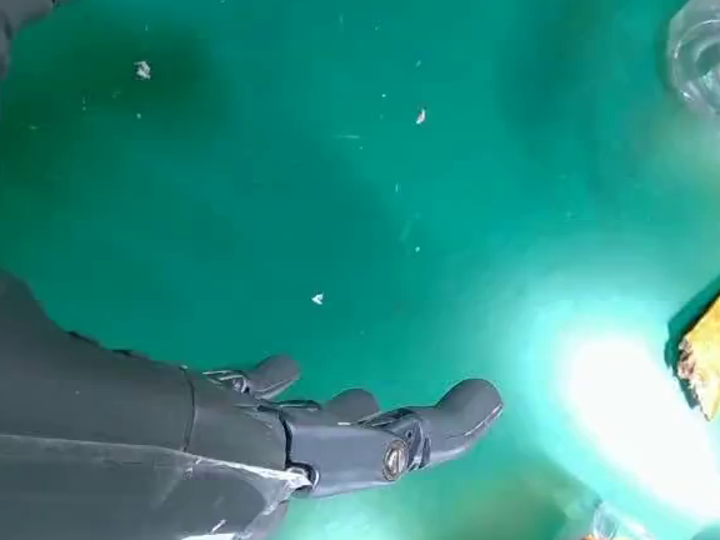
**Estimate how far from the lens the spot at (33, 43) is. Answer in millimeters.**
The depth is 135 millimeters.

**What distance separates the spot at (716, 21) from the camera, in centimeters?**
Roughly 22 centimeters.

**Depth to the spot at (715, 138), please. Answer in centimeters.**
About 28 centimeters.

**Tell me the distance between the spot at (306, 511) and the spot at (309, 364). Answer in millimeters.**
I'd say 84 millimeters.

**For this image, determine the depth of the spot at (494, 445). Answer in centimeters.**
It's about 30 centimeters away.

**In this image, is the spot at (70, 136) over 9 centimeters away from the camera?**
Yes.

